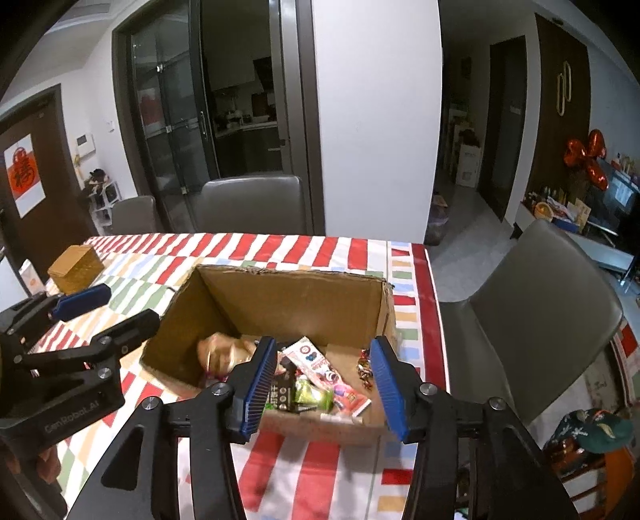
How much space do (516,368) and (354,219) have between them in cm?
112.9

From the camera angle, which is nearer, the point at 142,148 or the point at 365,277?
the point at 365,277

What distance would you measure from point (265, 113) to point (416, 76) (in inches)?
114.53

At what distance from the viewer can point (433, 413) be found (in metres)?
0.066

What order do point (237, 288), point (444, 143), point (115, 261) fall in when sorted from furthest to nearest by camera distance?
point (444, 143) > point (115, 261) > point (237, 288)

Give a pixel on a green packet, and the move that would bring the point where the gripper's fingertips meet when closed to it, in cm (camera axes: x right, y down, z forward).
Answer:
(312, 394), offset (-1.5, 11.0, 15.1)

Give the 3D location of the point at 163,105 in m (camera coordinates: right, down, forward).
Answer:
(-1.114, -1.185, 1.128)

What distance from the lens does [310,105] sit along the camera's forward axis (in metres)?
0.997

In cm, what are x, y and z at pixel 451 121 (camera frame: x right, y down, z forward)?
(186.3, -224.8, 272.5)

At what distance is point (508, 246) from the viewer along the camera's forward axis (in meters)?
1.772

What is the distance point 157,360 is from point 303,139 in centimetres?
131.2

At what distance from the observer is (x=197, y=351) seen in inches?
10.75

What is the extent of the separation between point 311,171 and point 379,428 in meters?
1.284

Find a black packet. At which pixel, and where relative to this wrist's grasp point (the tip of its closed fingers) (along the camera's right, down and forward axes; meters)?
(282,390), offset (-0.052, 0.105, 0.151)

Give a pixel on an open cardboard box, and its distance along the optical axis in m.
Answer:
[288,296], 0.283 m

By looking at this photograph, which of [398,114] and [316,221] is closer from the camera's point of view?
[398,114]

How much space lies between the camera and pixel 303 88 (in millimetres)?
939

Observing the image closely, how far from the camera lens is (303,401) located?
278 mm

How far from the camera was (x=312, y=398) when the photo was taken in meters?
0.278

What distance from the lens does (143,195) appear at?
1.586 metres

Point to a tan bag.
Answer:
(224, 350)

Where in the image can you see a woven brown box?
(76, 268)
